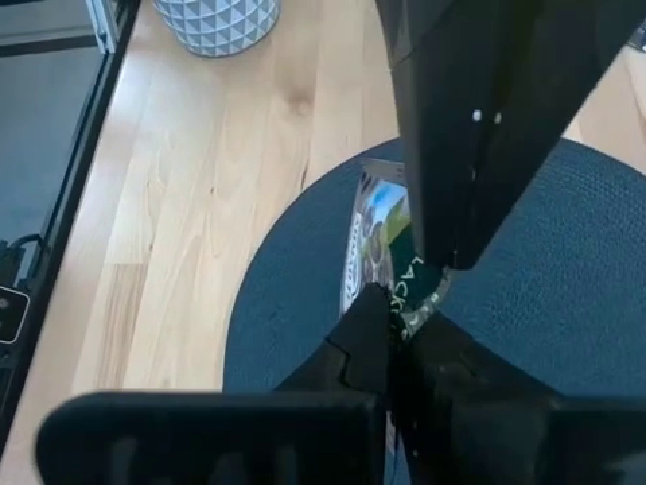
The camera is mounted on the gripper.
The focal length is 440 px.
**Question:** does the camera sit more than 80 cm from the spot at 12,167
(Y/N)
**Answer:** Y

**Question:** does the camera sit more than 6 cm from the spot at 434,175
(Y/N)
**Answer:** Y

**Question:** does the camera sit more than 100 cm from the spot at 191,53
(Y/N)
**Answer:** N

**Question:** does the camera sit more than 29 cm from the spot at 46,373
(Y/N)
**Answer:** Y

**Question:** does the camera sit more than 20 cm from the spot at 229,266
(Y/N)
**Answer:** Y

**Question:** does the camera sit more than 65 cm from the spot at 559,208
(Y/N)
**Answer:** N

